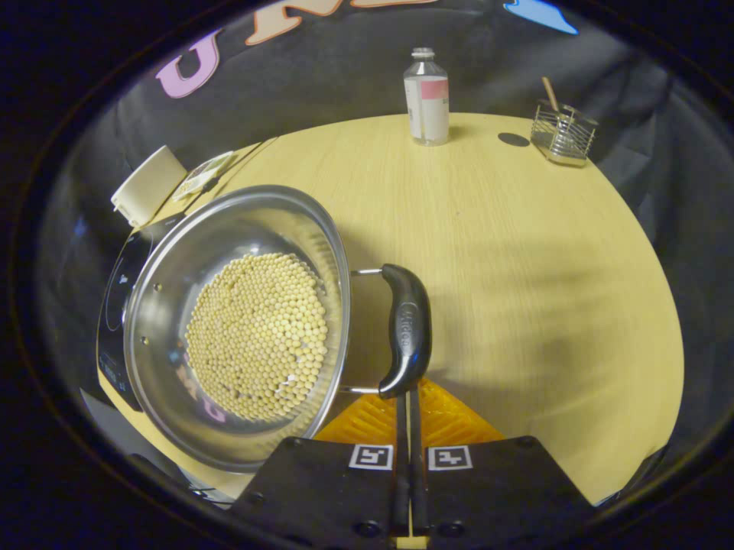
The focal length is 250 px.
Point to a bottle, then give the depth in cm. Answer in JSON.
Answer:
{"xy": [426, 95], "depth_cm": 24.7}

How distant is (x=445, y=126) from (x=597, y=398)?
436 mm

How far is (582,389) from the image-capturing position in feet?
0.401

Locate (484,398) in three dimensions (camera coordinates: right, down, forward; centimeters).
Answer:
(8.5, 10.7, 14.8)

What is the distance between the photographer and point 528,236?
0.210 m

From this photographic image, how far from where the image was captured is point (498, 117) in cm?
36.8

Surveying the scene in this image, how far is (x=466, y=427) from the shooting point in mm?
77

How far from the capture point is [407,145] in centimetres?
34.5

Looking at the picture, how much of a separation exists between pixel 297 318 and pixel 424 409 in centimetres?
15.0

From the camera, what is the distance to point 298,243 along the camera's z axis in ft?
0.757

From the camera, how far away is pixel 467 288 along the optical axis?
0.199 meters

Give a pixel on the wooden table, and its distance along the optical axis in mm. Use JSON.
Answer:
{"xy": [532, 290], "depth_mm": 181}

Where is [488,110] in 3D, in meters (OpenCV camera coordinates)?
(0.238, -0.415, 0.371)

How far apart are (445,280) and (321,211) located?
4.85 inches

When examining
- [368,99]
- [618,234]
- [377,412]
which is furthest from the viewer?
[368,99]

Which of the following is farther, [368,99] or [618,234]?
[368,99]

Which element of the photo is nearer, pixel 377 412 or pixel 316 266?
pixel 377 412

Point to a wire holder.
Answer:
(564, 131)

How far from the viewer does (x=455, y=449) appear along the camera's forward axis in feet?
0.189

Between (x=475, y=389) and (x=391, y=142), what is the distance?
0.413 meters

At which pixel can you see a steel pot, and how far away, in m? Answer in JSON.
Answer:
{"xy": [241, 329], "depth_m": 0.223}
